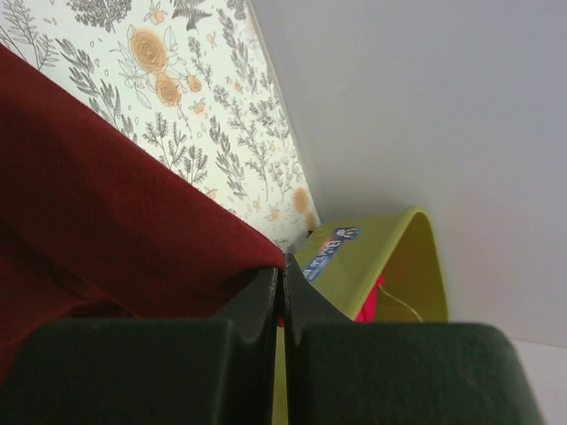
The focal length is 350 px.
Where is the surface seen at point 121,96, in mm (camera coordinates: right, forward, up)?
(-152, 324, 113)

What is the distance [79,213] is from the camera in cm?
14.1

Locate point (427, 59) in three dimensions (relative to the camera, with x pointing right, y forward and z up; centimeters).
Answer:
(17.2, 41.3, 18.8)

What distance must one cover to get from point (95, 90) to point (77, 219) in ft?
0.708

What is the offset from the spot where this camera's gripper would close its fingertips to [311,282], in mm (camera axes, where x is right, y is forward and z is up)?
(33, 249, -57)

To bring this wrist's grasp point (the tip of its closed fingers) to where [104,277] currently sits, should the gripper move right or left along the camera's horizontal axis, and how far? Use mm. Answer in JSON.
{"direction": "left", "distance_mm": 73}

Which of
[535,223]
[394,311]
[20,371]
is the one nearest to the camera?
[20,371]

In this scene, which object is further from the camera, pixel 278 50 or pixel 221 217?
pixel 278 50

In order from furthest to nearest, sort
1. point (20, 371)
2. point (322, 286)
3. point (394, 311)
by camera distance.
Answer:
point (394, 311) > point (322, 286) > point (20, 371)

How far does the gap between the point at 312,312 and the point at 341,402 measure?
5.6cm

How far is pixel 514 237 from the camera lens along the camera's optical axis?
466 millimetres

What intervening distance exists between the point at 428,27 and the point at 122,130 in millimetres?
353

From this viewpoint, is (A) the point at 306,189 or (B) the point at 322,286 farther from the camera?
(A) the point at 306,189

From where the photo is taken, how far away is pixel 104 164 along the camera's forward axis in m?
0.140

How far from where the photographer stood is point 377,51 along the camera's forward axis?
0.437m

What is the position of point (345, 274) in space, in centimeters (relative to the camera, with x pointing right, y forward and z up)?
(6.8, 38.2, -6.3)

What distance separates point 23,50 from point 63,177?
0.667 ft

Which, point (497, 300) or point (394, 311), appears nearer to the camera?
point (497, 300)

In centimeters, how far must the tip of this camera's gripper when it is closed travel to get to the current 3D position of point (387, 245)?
27.3

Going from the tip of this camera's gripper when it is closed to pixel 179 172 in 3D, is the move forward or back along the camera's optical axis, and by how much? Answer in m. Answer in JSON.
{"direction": "forward", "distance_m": 0.222}

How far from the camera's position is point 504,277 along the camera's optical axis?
501 millimetres

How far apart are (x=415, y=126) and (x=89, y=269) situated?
429mm

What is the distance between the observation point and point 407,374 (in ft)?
0.102

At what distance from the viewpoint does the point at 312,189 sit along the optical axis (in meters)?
0.575

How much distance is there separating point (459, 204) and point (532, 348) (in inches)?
10.10

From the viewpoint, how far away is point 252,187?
0.459 meters

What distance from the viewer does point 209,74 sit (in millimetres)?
408
